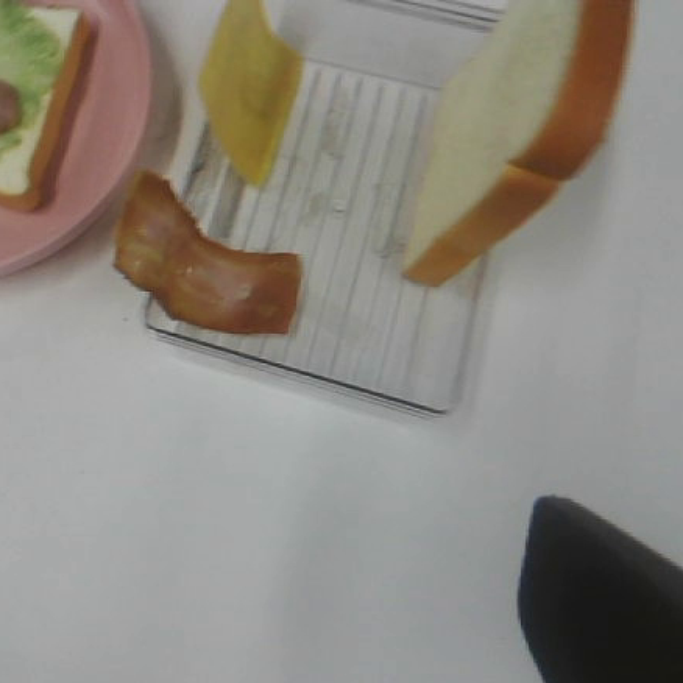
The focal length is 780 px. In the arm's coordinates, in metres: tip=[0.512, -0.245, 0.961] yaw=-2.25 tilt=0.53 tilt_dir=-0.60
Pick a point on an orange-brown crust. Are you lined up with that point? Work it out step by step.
Orange-brown crust: at (571, 133)
Spot straight below the gripper: (245, 499)
Error right in the image: about 0.103 m
Error up in the image: about 0.118 m
Image right, in the arm's axes = (cos(yaw), sin(yaw)) = (cos(-2.25), sin(-2.25)) = (-0.628, -0.778)
Image up, in the arm's axes = (-sin(yaw), cos(yaw)) = (0.778, -0.628)
Move = error right * image right + error up * image up = 0.103 * (-0.628, -0.778) + 0.118 * (0.778, -0.628) = (0.027, -0.154) m
Goal = tip + move = (0.512, -0.245) + (0.027, -0.154) = (0.539, -0.399) m
Distance to move = sqrt(0.027^2 + (-0.154)^2) = 0.156 m
Lined up (within 0.02 m)? 0.156 >= 0.02, so no
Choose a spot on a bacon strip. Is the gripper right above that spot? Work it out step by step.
Bacon strip: at (214, 287)
Spot straight below the gripper: (245, 499)
Error right in the image: about -0.014 m
Error up in the image: about 0.092 m
Image right, in the arm's axes = (cos(yaw), sin(yaw)) = (cos(-2.25), sin(-2.25)) = (-0.628, -0.778)
Image up, in the arm's axes = (-sin(yaw), cos(yaw)) = (0.778, -0.628)
Move = error right * image right + error up * image up = -0.014 * (-0.628, -0.778) + 0.092 * (0.778, -0.628) = (0.080, -0.047) m
Goal = tip + move = (0.512, -0.245) + (0.080, -0.047) = (0.592, -0.292) m
Distance to move = sqrt(0.080^2 + (-0.047)^2) = 0.093 m
Lined up (within 0.02 m)? 0.093 >= 0.02, so no
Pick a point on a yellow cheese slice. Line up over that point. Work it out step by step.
Yellow cheese slice: at (250, 77)
Spot straight below the gripper: (245, 499)
Error right in the image: about 0.002 m
Error up in the image: about 0.192 m
Image right, in the arm's axes = (cos(yaw), sin(yaw)) = (cos(-2.25), sin(-2.25)) = (-0.628, -0.778)
Image up, in the arm's axes = (-sin(yaw), cos(yaw)) = (0.778, -0.628)
Move = error right * image right + error up * image up = 0.002 * (-0.628, -0.778) + 0.192 * (0.778, -0.628) = (0.148, -0.122) m
Goal = tip + move = (0.512, -0.245) + (0.148, -0.122) = (0.660, -0.367) m
Distance to move = sqrt(0.148^2 + (-0.122)^2) = 0.192 m
Lined up before moving (within 0.02 m)? 0.192 >= 0.02, so no
